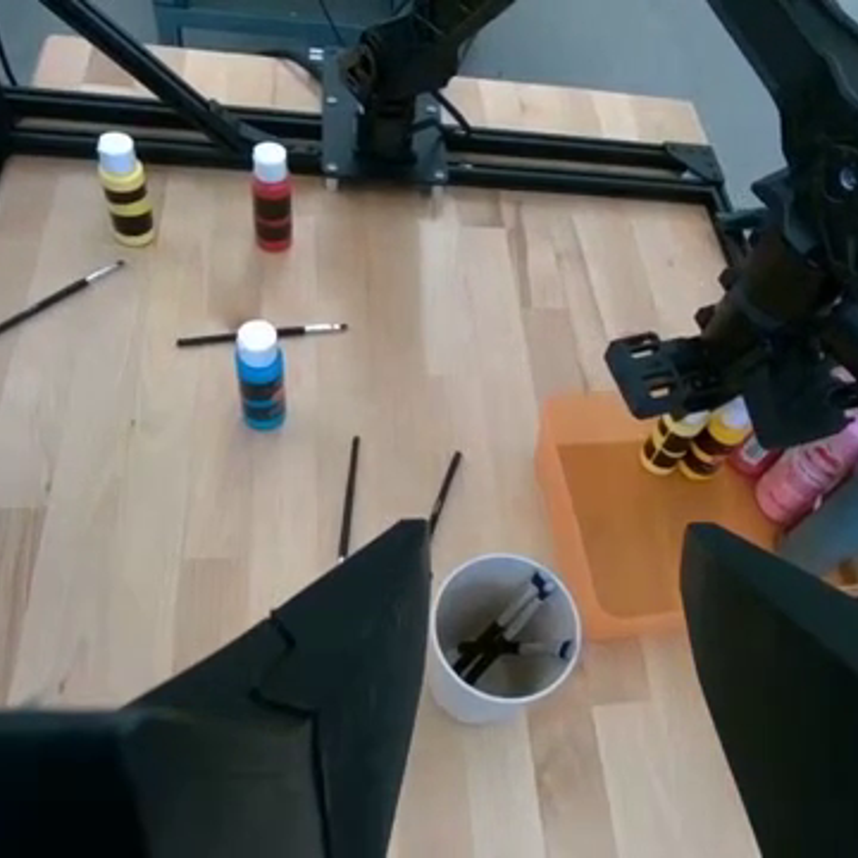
the cup left/right of gripper ... left
Vertical fingertip aim correction toward the cup (wrist cam) ... down
camera depth of the cup ... 46.8 cm
